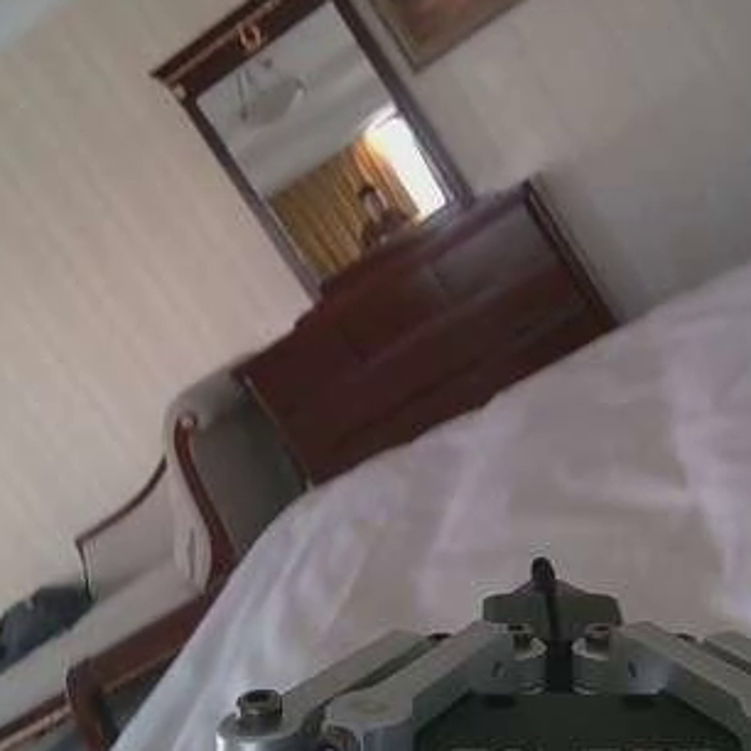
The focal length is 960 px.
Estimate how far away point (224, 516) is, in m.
3.052
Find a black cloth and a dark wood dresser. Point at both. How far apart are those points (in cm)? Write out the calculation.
Black cloth: pixel (50, 609), depth ≈ 362.5 cm
Dark wood dresser: pixel (479, 298), depth ≈ 305.2 cm
Offset across the image ≈ 198.9 cm
Depth offset = 362.5 - 305.2 = 57.3 cm
Straight-line distance = √(offset across the image² + depth offset²) = √(198.9² + 57.3²) = 207.0 cm
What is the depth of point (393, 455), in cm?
154.6
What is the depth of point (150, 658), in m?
1.755
